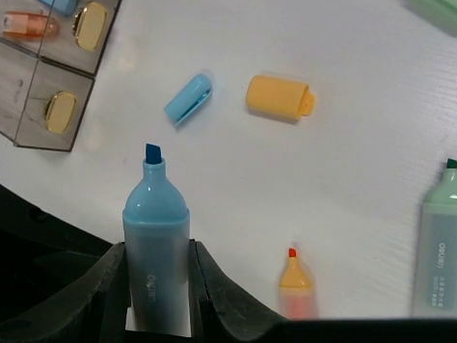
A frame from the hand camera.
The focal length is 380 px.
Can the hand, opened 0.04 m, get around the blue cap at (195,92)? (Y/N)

Y

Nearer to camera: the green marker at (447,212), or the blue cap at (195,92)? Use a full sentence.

Of the green marker at (447,212) and the blue cap at (195,92), the one in front from the camera's view is the green marker.

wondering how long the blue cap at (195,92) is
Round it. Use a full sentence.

The estimate for the length of the blue cap at (195,92) is 0.04 m.

